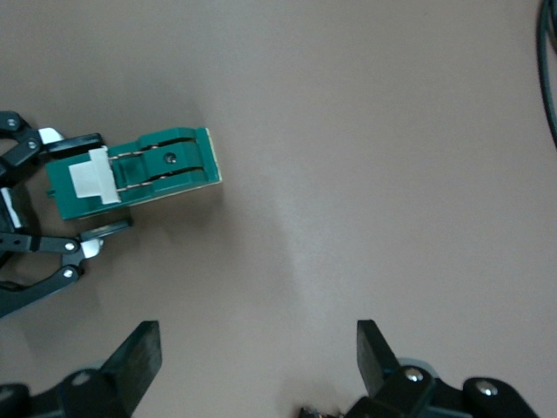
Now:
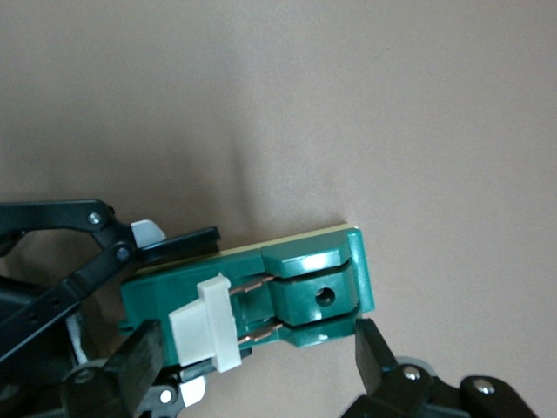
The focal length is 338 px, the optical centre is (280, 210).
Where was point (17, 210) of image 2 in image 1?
out of view
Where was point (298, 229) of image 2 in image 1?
hidden
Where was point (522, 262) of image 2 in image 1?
[340, 154]
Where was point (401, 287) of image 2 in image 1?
[251, 174]
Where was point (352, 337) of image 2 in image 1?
[219, 210]
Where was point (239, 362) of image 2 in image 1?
[117, 201]
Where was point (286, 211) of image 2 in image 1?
[164, 123]
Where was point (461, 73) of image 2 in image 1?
[281, 25]
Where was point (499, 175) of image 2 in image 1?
[317, 93]
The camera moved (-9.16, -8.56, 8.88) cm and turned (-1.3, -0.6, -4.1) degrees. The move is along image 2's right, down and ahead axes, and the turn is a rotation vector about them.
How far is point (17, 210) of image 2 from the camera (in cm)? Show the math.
In image 1: out of view, so can't triangulate
Depth by eye ≈ 13.4 cm
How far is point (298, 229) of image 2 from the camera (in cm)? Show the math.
In image 1: hidden, so can't triangulate
Depth by eye ≈ 19.2 cm
